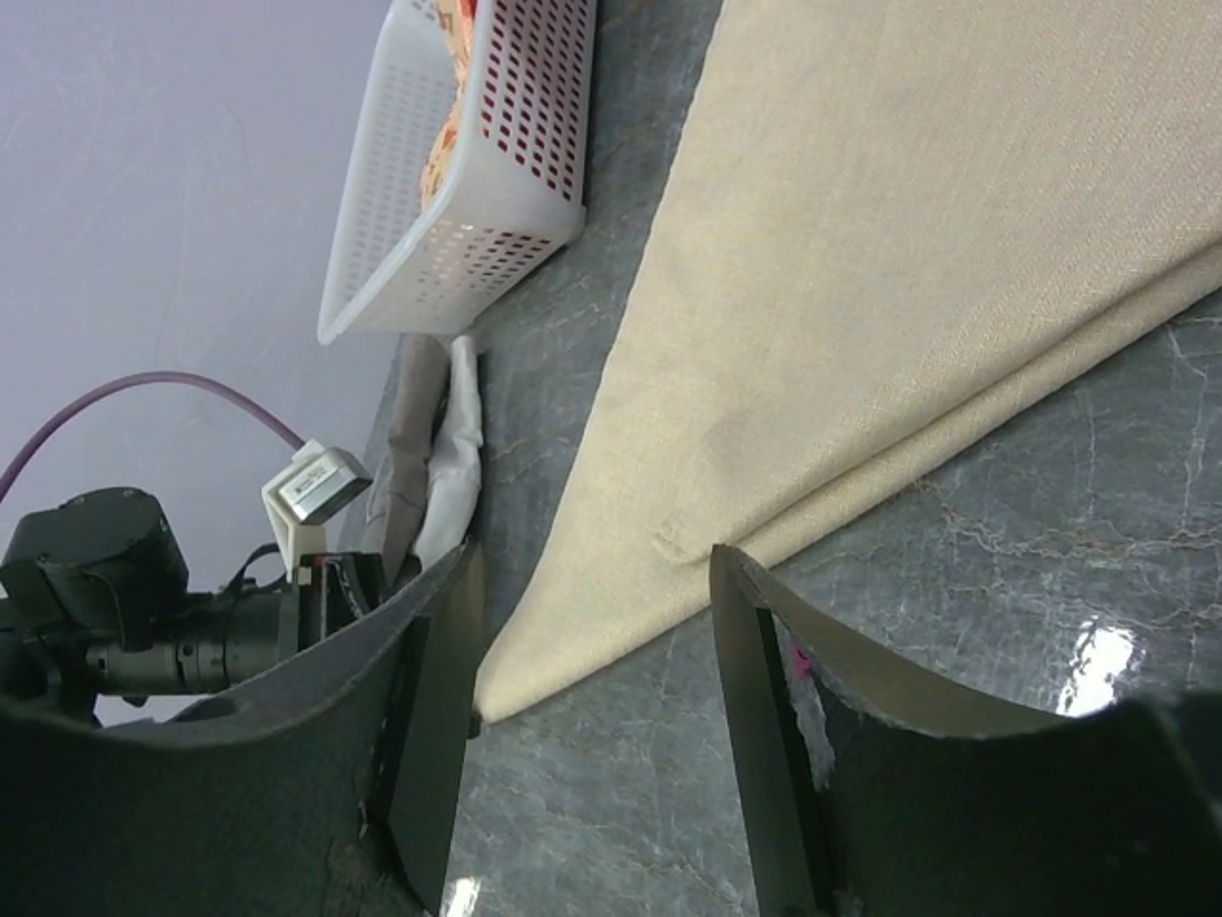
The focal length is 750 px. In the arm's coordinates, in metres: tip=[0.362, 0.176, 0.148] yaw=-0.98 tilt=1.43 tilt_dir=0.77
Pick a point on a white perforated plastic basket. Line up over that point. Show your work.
White perforated plastic basket: pixel (409, 268)
Where the gripper would land: (955, 653)
Offset right in the image ≈ -0.242 m
Offset up in the image ≈ 0.268 m
Image right, in the arm's axes = (cos(yaw), sin(yaw)) = (cos(-0.98), sin(-0.98)) = (0.557, -0.830)
Image up, in the arm's axes = (-sin(yaw), cos(yaw)) = (0.830, 0.557)
Move = offset right × image right + offset up × image up = -0.242 × (0.557, -0.830) + 0.268 × (0.830, 0.557) = (0.088, 0.350) m
New position = tip + move = (0.362, 0.176) + (0.088, 0.350) = (0.450, 0.526) m
Length of the move = √(0.088² + 0.350²) = 0.361 m
Lined up before the move (within 0.02 m)? 0.361 ≥ 0.02, so no
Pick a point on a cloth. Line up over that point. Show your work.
Cloth: pixel (930, 209)
Where the gripper would land: (955, 653)
Offset right in the image ≈ 0.031 m (measured parallel to the ground, though from here the point appears left of the landing spot)
Offset up in the image ≈ 0.150 m
Image right, in the arm's axes = (cos(yaw), sin(yaw)) = (cos(-0.98), sin(-0.98)) = (0.557, -0.830)
Image up, in the arm's axes = (-sin(yaw), cos(yaw)) = (0.830, 0.557)
Move = offset right × image right + offset up × image up = 0.031 × (0.557, -0.830) + 0.150 × (0.830, 0.557) = (0.142, 0.058) m
New position = tip + move = (0.362, 0.176) + (0.142, 0.058) = (0.504, 0.234) m
Length of the move = √(0.142² + 0.058²) = 0.153 m
Lined up before the move (within 0.02 m)? 0.153 ≥ 0.02, so no
